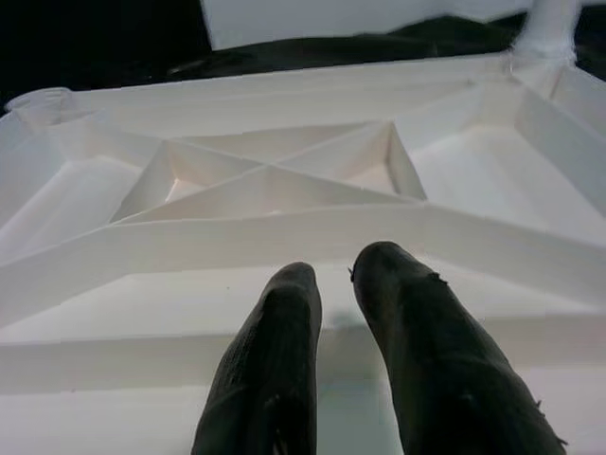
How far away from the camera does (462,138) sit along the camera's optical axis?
0.27 metres

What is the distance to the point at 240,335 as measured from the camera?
0.07m

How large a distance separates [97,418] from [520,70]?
0.33 meters

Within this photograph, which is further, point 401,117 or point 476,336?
point 401,117

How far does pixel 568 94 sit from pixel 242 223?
248 mm

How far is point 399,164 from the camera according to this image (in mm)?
233

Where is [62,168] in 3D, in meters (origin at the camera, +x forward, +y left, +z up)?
(0.287, 0.185, 0.044)

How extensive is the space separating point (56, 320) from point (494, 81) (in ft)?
1.00

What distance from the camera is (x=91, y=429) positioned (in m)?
0.14

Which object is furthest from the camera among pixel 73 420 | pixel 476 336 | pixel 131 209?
pixel 131 209

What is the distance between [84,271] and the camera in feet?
0.59

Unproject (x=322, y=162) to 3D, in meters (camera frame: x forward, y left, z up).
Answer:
(0.231, -0.009, 0.039)

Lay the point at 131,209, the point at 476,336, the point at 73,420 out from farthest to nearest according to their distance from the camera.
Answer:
the point at 131,209, the point at 73,420, the point at 476,336

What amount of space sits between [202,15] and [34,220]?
1.357 ft

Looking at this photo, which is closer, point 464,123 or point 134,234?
point 134,234

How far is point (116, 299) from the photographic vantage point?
17.3 centimetres

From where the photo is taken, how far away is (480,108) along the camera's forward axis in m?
0.28

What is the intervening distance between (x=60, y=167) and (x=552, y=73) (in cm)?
37.1

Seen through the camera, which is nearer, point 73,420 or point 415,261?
point 415,261

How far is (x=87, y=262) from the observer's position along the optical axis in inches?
7.01

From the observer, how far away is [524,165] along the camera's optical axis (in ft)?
0.80

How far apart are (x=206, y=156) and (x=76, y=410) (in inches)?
6.00

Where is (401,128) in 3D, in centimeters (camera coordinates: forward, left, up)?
(25.0, -6.1, 6.4)
